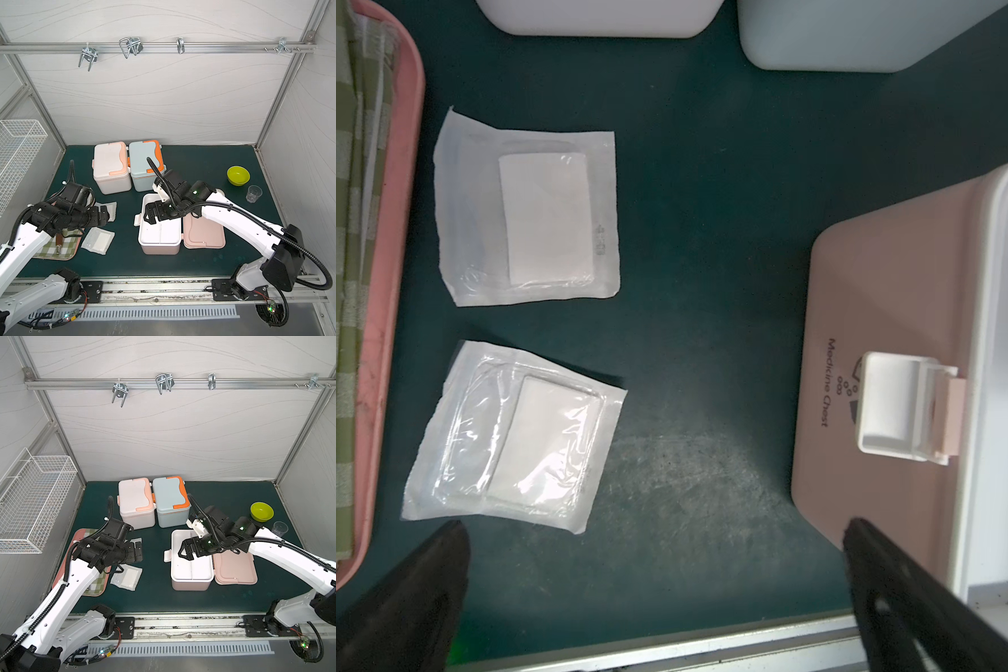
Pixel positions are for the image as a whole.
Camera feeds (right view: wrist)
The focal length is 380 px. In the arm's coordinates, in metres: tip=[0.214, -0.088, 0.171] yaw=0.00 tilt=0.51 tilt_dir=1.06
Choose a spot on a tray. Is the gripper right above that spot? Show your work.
Tray: at (397, 236)
Spot straight below the gripper: (591, 408)
Error right in the picture: about -0.107 m
Error up in the picture: about 0.097 m
Picture right, in the arm's axes = (cos(yaw), sin(yaw)) = (cos(0.00), sin(0.00)) = (1.000, 0.000)
Picture up, in the arm's axes = (-sin(yaw), cos(yaw)) = (0.000, 1.000)
Move = error right * picture right + error up * picture up = -0.107 * (1.000, 0.000) + 0.097 * (0.000, 1.000) = (-0.107, 0.097) m
New position = tip + move = (0.214, -0.088) + (-0.107, 0.097) = (0.107, 0.009) m
Distance to move = sqrt((-0.107)^2 + 0.097^2) = 0.144 m
Lined up (within 0.02 m)? 0.144 >= 0.02, so no
